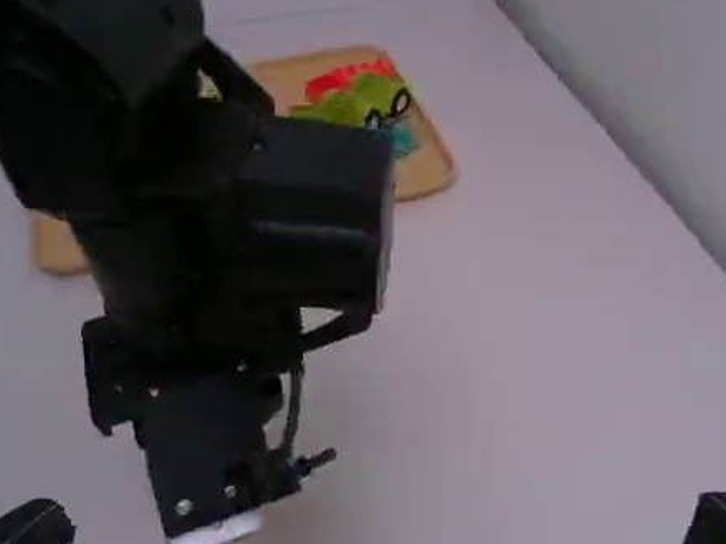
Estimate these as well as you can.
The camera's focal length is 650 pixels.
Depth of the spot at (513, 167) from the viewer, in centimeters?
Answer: 61.6 centimeters.
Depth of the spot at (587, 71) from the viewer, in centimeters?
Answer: 70.5 centimeters.
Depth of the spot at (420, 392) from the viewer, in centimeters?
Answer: 44.9 centimeters.
